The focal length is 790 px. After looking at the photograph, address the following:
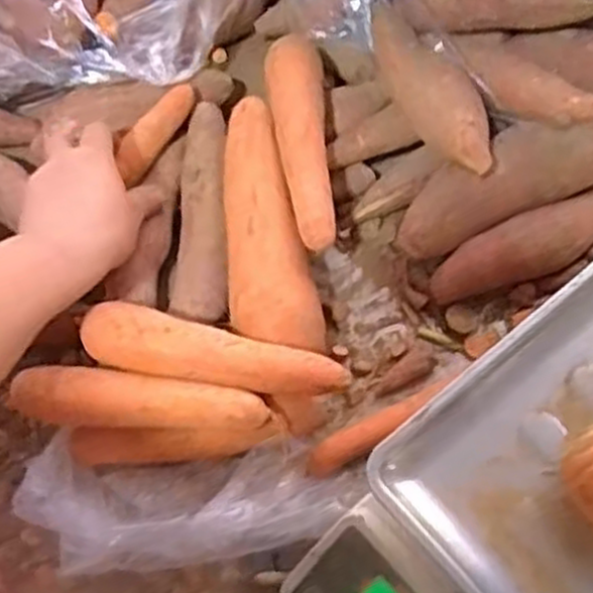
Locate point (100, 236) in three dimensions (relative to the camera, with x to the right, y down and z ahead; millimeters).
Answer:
(-122, -35, 518)

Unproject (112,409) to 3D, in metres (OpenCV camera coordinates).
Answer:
(-0.120, 0.075, 0.521)

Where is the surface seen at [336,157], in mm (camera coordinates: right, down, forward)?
(31, -101, 610)

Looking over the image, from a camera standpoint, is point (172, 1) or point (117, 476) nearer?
point (117, 476)

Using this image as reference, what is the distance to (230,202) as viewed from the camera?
0.587m

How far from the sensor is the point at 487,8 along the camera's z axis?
582 mm

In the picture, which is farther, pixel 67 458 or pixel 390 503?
pixel 67 458

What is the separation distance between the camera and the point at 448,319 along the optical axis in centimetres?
58.2

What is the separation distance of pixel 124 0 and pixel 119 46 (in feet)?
0.184

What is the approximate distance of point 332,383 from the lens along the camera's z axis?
507mm

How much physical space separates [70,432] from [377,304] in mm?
240

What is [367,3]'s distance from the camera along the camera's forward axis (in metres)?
0.617

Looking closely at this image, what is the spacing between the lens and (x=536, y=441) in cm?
43.6

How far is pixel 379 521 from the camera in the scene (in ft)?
1.489

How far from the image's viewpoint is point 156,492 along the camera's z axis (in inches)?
21.35

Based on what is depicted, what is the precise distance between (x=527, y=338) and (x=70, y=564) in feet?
1.082

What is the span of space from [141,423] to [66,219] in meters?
0.137

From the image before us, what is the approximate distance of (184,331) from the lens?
52.5 centimetres

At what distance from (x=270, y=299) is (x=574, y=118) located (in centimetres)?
24.5

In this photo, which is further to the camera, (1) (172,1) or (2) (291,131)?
(1) (172,1)

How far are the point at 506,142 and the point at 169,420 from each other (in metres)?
0.313

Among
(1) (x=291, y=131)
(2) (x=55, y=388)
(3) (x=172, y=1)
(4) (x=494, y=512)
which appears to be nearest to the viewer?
(4) (x=494, y=512)

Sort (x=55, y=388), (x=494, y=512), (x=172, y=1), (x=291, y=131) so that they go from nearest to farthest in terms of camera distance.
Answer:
(x=494, y=512) < (x=55, y=388) < (x=291, y=131) < (x=172, y=1)
